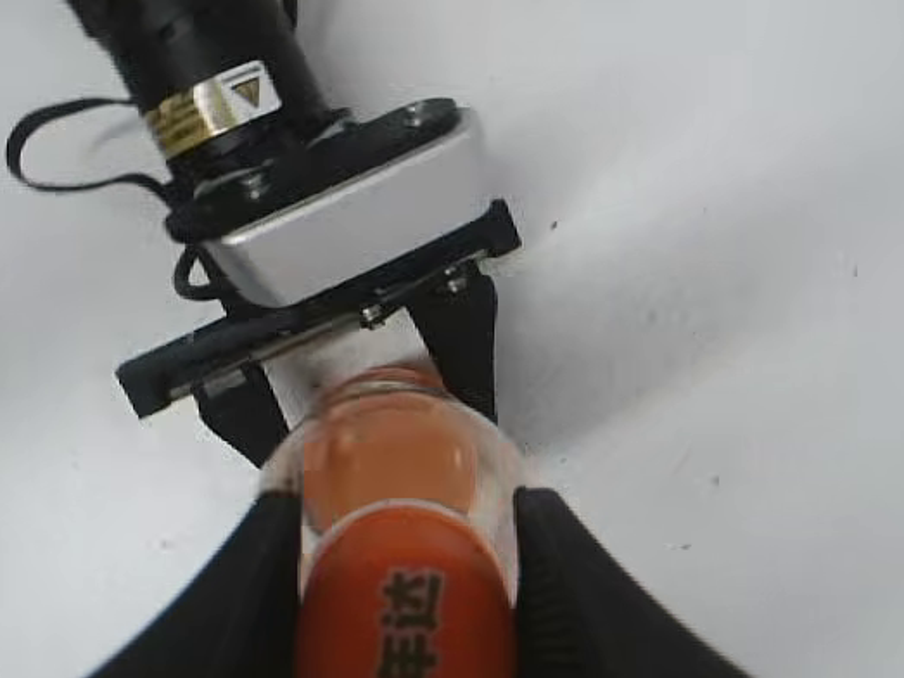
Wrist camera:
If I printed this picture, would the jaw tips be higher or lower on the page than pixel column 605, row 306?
lower

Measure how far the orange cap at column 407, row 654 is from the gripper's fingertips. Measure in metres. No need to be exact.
0.02

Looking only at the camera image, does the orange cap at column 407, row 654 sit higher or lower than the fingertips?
lower

